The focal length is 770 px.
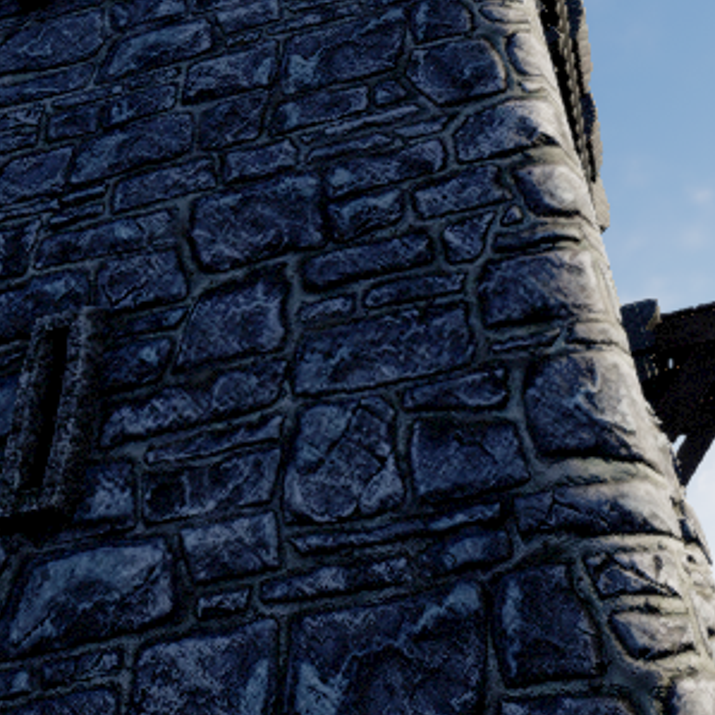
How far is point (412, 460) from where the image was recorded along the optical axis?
4829mm

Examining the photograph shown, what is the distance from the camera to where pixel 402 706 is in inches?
169

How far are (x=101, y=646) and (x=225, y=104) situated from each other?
4306 mm

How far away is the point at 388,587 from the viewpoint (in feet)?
15.0

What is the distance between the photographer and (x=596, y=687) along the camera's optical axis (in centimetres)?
396

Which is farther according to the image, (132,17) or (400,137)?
(132,17)

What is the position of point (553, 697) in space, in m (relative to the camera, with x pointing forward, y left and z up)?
(4.02, -1.03, -1.73)

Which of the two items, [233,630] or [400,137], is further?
[400,137]

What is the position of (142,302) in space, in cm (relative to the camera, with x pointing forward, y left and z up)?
(615, 157, 45)

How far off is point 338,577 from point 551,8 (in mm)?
7927

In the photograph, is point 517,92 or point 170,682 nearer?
point 170,682

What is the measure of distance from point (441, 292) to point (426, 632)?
2135 millimetres

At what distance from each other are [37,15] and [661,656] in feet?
27.5

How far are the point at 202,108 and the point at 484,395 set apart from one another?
3.87 m

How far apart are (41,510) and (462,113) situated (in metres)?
4.05

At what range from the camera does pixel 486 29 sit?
20.2ft

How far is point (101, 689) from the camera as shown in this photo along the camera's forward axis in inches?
196

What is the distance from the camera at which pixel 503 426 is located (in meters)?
4.70

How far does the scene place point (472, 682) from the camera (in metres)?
4.20

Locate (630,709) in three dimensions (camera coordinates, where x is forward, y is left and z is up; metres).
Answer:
(3.87, -1.38, -1.75)

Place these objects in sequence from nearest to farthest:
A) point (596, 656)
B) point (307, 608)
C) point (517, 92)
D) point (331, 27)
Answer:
point (596, 656) < point (307, 608) < point (517, 92) < point (331, 27)

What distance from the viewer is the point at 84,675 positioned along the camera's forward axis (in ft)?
16.5

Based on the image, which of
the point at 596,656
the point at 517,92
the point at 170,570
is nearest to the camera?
the point at 596,656
